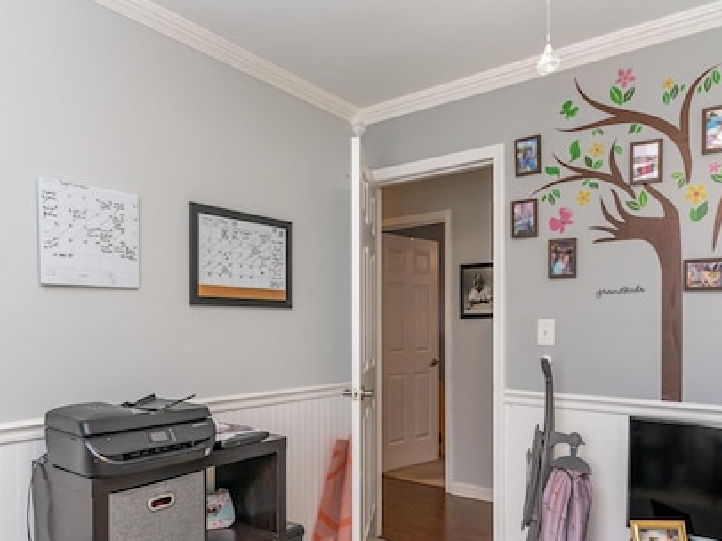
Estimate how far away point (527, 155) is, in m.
2.691
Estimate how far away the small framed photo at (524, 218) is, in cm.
270.5
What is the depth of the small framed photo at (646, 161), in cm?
238.1
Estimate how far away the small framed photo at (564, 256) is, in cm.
259.6
